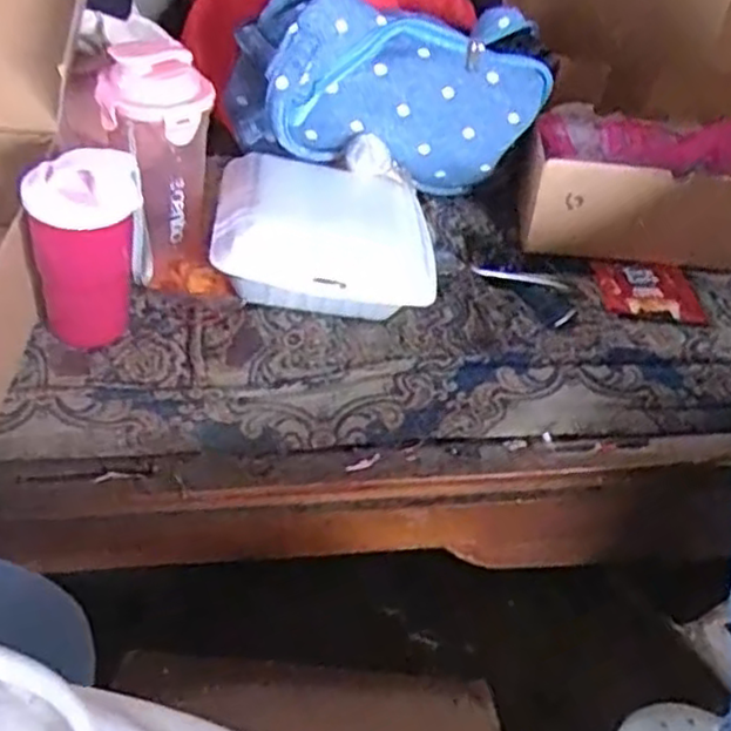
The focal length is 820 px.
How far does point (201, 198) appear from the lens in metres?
0.690

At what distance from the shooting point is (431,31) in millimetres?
772

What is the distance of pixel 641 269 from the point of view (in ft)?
2.580

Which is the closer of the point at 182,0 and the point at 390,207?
the point at 390,207

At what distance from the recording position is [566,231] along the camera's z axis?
0.798m

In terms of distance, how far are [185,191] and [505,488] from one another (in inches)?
14.27

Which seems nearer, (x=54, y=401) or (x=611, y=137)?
(x=54, y=401)

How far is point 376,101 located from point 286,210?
0.536ft

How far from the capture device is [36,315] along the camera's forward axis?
2.114 ft

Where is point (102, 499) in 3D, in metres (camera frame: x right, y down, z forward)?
(-0.198, 0.101, 0.621)

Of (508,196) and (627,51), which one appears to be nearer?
(508,196)

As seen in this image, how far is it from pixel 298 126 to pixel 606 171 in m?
0.286

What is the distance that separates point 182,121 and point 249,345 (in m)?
0.182

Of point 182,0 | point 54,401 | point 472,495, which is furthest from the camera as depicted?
point 182,0

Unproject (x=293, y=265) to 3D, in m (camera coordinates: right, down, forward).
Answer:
(-0.056, -0.079, 0.641)

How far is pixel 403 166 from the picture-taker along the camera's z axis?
0.803 meters

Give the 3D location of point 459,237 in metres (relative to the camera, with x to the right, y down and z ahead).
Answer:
(0.098, -0.134, 0.851)

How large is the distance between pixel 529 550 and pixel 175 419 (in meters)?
0.331

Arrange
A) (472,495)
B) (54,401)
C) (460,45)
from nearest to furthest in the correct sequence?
1. (54,401)
2. (472,495)
3. (460,45)

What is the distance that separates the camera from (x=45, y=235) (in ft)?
1.890

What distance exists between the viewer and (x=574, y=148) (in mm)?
806

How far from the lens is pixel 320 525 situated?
664 mm

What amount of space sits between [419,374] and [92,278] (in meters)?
0.269
